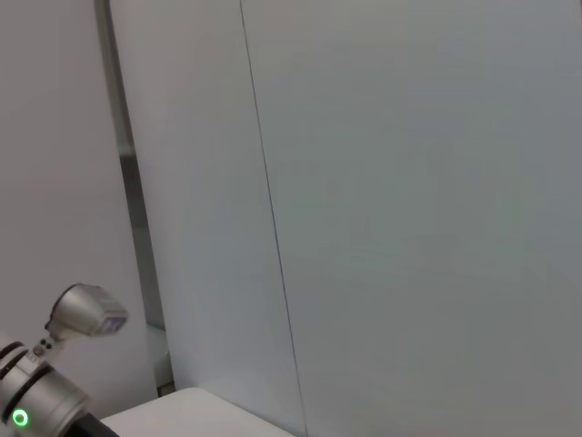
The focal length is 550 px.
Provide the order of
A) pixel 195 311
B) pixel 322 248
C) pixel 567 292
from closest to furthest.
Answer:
pixel 567 292 < pixel 322 248 < pixel 195 311

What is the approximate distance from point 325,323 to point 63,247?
475 mm

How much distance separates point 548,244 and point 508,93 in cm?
11.5

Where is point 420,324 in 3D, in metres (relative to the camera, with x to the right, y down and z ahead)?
(0.115, 0.097, 0.514)

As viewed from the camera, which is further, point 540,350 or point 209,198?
point 209,198

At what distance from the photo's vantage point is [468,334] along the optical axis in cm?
47.5

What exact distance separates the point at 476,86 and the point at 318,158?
0.644ft

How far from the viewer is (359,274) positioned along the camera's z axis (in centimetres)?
56.6

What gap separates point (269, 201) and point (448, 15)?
0.308m

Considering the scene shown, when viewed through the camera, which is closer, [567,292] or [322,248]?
[567,292]

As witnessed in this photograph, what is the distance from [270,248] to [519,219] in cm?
33.2

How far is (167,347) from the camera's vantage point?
0.975 m

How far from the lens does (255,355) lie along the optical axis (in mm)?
750

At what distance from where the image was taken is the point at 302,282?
0.644 m

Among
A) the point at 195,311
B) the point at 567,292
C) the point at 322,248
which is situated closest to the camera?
the point at 567,292

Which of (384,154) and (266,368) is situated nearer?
(384,154)

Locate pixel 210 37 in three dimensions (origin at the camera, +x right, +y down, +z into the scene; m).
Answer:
(-0.111, -0.233, 0.710)

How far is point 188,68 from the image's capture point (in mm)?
765

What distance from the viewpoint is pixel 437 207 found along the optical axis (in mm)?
476

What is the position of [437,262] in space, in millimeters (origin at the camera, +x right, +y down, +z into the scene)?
(124, 38, 487)

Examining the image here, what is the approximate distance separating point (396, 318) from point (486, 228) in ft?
0.461

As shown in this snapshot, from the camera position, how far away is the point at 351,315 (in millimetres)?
587

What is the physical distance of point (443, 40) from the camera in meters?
0.446
